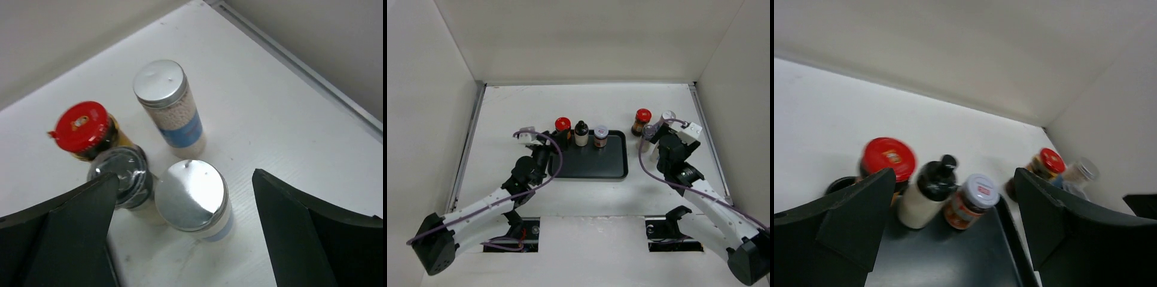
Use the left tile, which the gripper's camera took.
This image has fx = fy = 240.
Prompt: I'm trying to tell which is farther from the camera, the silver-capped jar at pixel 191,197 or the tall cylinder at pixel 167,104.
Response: the tall cylinder

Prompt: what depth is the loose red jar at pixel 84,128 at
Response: ~10.2 inches

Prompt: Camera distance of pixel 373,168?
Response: ~12.0 inches

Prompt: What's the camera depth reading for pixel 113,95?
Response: ~18.1 inches

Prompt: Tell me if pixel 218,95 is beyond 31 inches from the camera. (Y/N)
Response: N

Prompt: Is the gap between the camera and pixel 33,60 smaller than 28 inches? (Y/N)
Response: Y

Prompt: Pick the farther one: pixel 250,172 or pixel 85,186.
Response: pixel 250,172

